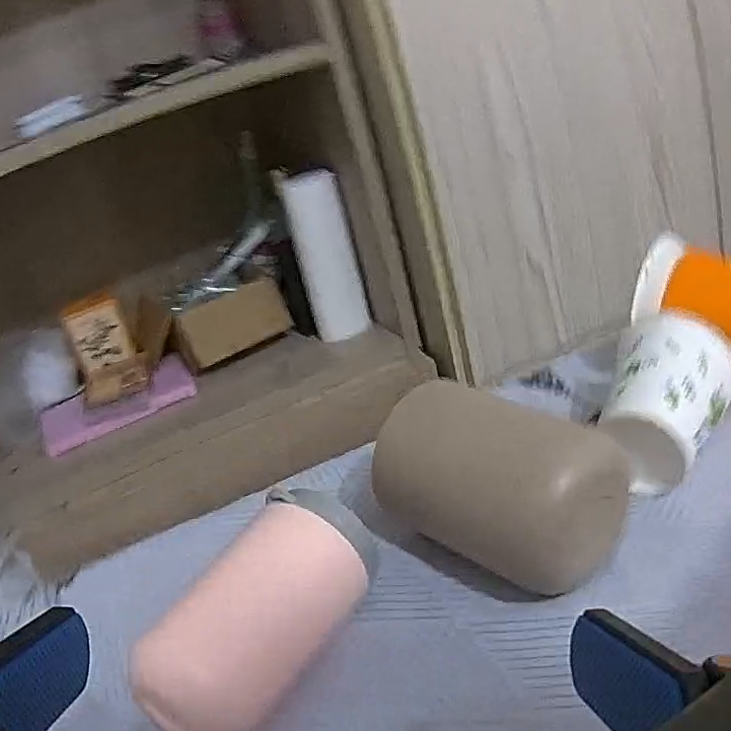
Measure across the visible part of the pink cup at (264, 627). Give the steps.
Physical size ≈ 6.0 cm
Edge pixels: (204, 573), (309, 667)
Size in the image = √((309 − 204)² + (667 − 573)²) = 141 px
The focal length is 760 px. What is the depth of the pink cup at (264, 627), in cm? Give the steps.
Distance = focal length × physical size / size in the image = 760 × 6.0 / 141 = 32.3 cm
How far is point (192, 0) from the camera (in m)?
0.799
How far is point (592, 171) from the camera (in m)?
0.705
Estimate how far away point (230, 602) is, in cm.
29.6
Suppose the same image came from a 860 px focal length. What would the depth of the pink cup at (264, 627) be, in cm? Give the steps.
Distance = focal length × physical size / size in the image = 860 × 6.0 / 141 = 36.6 cm
